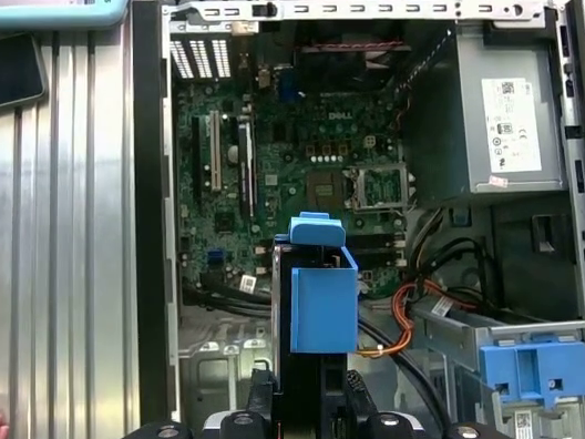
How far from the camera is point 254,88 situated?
48.0cm

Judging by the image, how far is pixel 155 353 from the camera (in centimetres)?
30.4

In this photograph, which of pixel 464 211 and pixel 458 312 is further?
pixel 464 211

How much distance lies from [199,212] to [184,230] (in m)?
0.025

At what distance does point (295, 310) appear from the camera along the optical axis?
132mm

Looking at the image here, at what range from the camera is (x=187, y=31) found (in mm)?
371

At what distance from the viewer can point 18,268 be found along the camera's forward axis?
1.524 ft

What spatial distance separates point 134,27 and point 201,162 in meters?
0.170

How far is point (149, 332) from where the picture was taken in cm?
30.5

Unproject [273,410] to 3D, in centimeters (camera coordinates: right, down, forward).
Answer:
(-0.6, 5.7, 13.1)

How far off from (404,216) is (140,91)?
30.9 cm

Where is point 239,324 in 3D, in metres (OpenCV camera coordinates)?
(-0.052, 0.104, 0.436)

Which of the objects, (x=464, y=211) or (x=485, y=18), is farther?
(x=464, y=211)

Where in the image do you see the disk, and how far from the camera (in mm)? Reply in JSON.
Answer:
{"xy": [322, 295], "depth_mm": 133}

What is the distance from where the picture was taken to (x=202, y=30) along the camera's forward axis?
371mm

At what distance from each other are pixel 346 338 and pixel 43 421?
1.517 feet

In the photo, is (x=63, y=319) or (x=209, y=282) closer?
(x=209, y=282)

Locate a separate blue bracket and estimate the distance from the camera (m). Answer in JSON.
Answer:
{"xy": [533, 368], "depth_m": 0.334}

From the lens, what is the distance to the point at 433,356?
416mm
